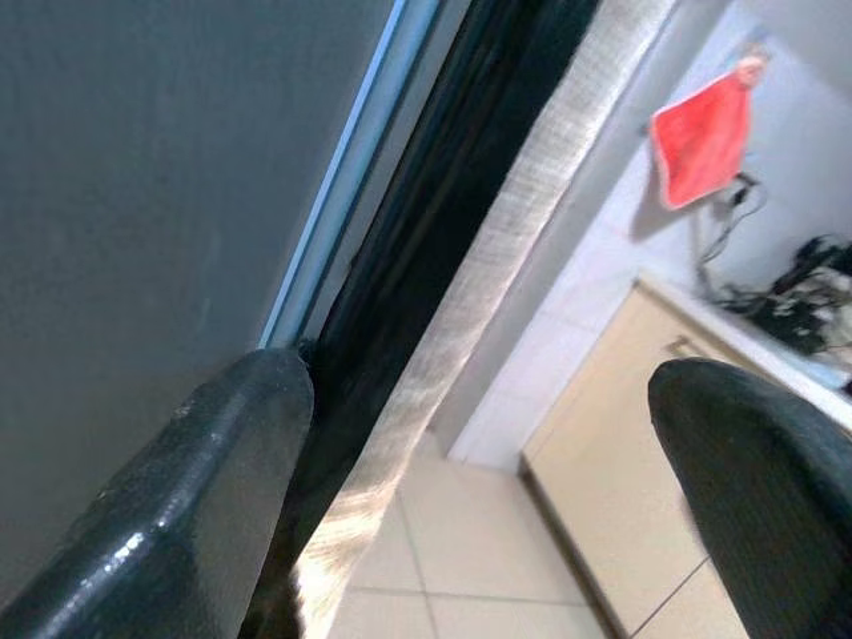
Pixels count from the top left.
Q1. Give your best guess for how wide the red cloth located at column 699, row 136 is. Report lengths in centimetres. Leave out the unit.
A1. 17.4

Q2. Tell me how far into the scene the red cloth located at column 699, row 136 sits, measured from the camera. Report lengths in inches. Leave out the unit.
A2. 38.2

